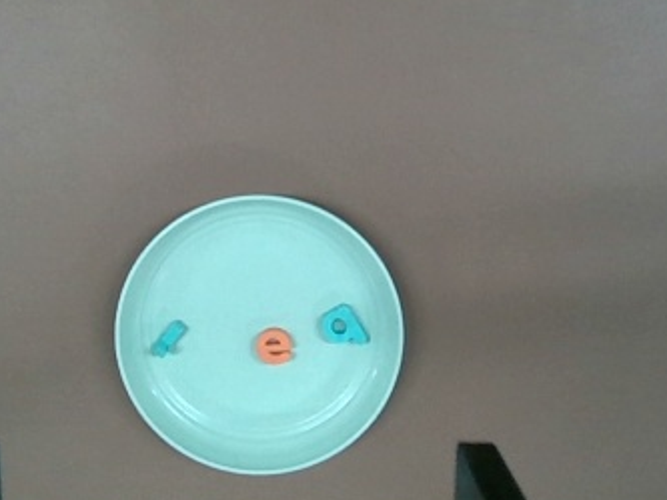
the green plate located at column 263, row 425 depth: 0.571 metres.
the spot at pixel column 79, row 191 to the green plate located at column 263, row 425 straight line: 0.214 metres.
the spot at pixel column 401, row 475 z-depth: 0.589 metres.
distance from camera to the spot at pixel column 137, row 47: 0.518 metres.
